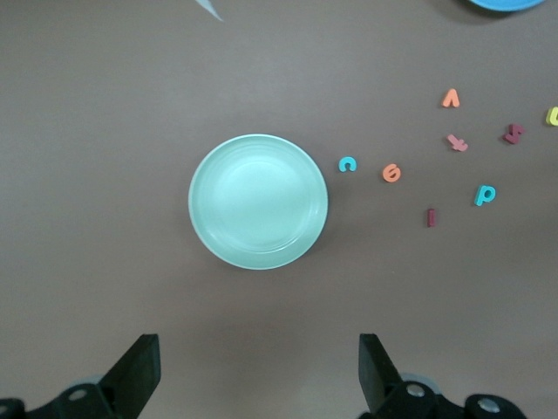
I want the one farther from the camera, pixel [314, 399] or pixel [197, 22].

pixel [314, 399]

I want the one farther from the camera, pixel [402, 360] or pixel [227, 140].

pixel [402, 360]

Estimate depth: pixel [150, 21].

44.9 cm

Tell me how far into the scene pixel [120, 197] sits, measured from the camera.

50.1 cm

What is the distance between the camera and pixel [202, 100]?

47.4 cm

